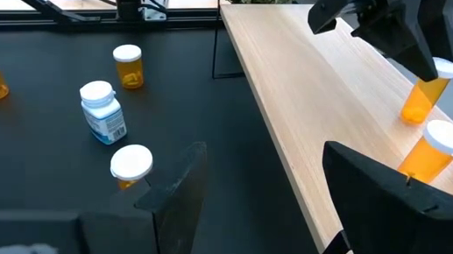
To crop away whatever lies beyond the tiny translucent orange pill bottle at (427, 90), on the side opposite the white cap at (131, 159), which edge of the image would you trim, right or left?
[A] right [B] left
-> [A]
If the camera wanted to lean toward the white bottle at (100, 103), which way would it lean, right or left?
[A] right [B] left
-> [B]
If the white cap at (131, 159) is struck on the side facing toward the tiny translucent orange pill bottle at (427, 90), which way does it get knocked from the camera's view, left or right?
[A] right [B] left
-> [B]
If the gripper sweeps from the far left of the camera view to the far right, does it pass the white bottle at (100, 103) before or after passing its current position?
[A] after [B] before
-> [B]
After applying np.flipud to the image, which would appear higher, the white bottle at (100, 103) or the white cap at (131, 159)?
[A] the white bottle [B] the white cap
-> [B]
